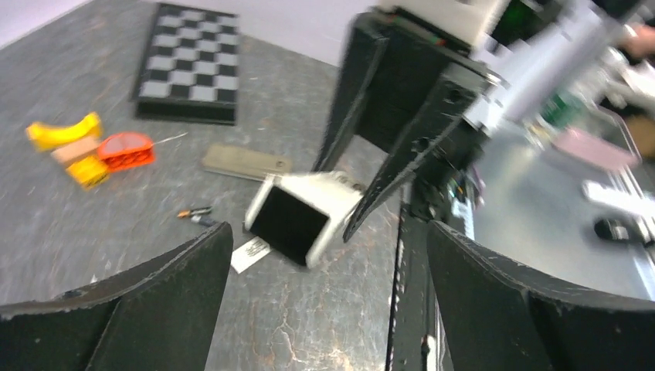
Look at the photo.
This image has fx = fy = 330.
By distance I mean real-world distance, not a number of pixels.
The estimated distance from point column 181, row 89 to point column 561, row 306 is 58.7 centimetres.
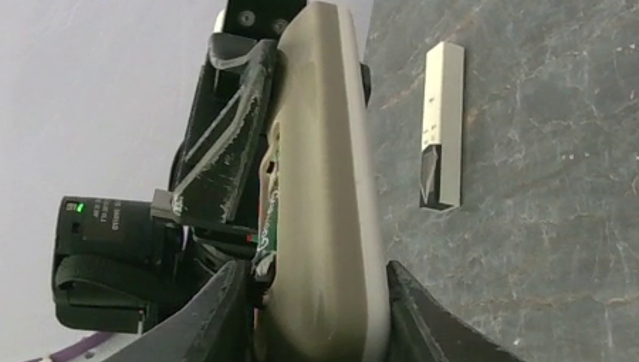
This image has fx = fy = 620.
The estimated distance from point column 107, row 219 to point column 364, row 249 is 21.7 centimetres.
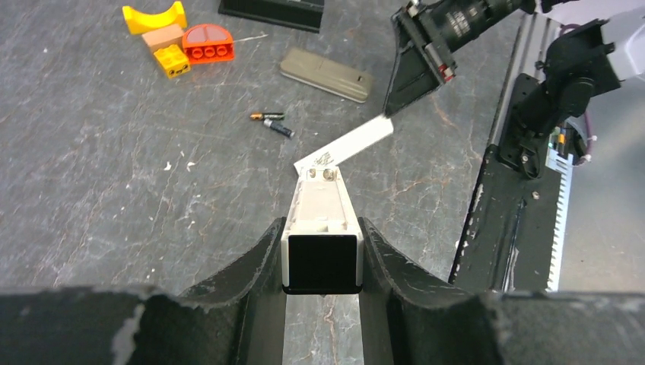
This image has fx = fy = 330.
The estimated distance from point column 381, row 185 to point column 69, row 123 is 37.8 centimetres.
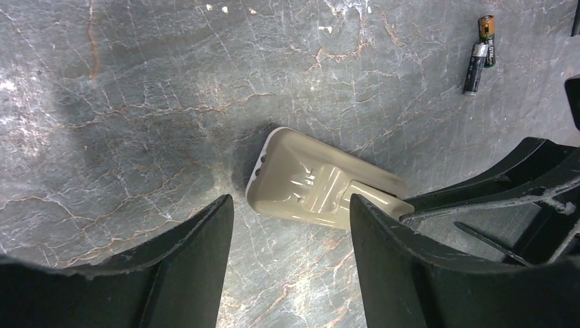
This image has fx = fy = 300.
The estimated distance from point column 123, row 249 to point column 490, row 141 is 34.7 centimetres.
